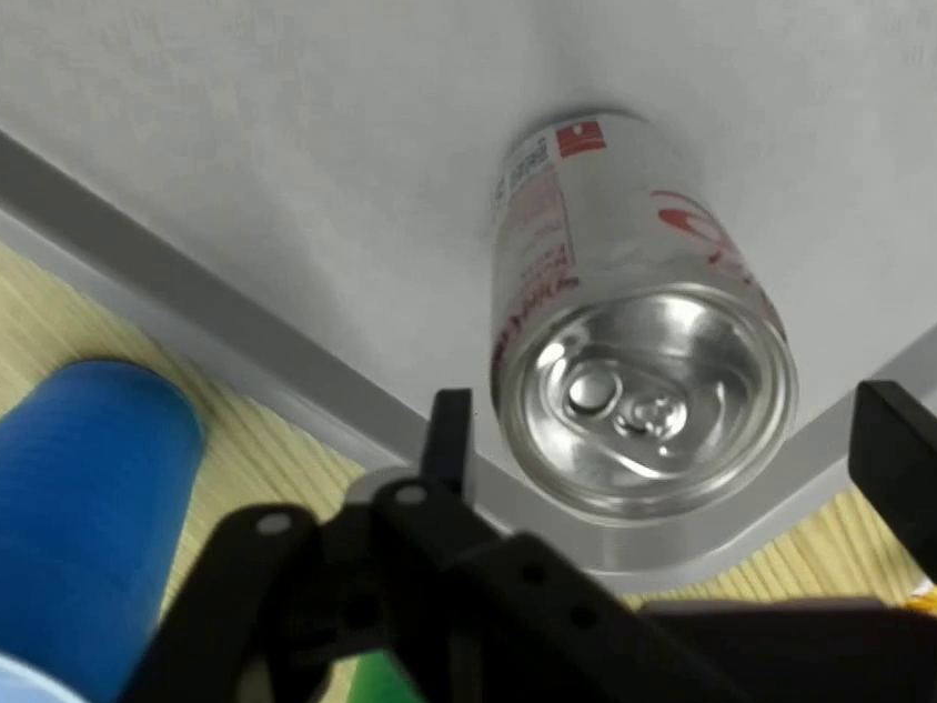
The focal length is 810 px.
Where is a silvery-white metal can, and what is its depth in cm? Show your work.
Position in the image: (643, 363)
Edge pixels: (492, 358), (752, 276)
Size in pixels = √((752 − 492)² + (358 − 276)²) = 273 px
Physical size ≈ 4.9 cm
Distance from the camera = focal length × physical size / size in pixels = 810 × 4.9 / 273 = 14.5 cm
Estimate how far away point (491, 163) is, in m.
0.23
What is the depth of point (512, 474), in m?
0.29
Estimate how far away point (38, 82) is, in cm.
21.7
